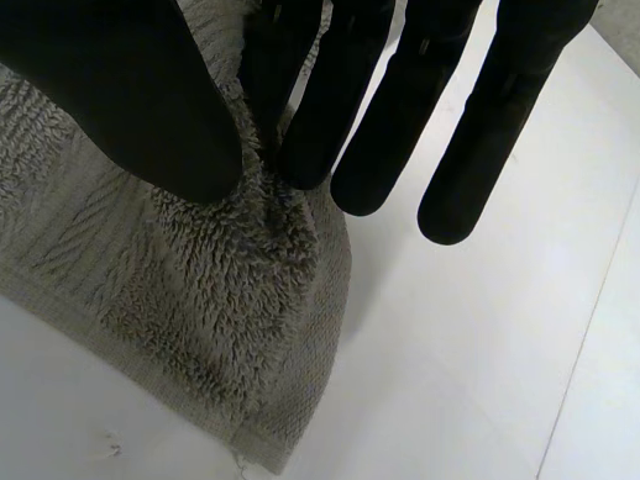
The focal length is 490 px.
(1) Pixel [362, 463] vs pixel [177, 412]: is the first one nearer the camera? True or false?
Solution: false
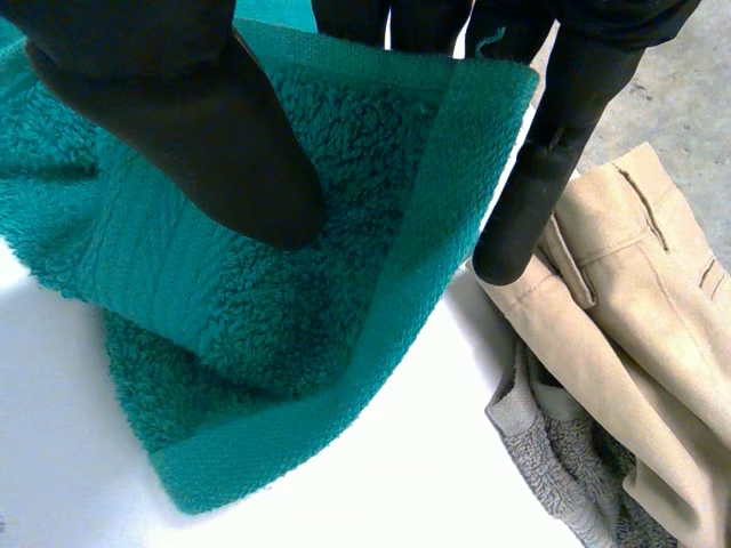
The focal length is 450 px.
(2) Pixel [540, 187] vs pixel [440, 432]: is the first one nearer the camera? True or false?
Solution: true
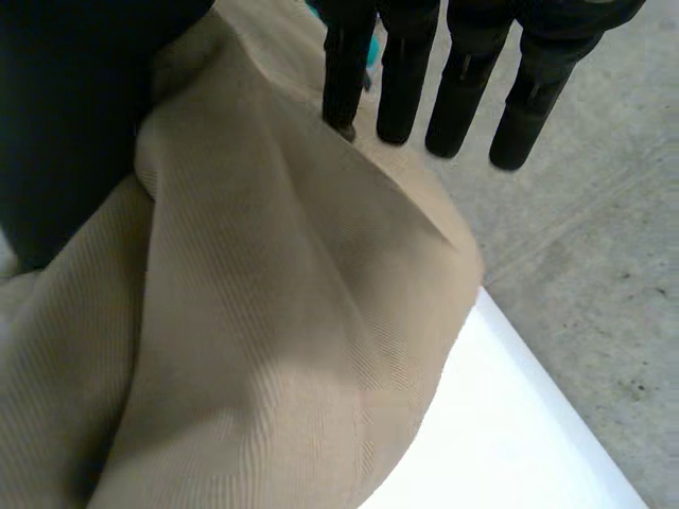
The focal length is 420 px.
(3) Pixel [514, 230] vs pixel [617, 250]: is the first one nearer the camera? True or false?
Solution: false
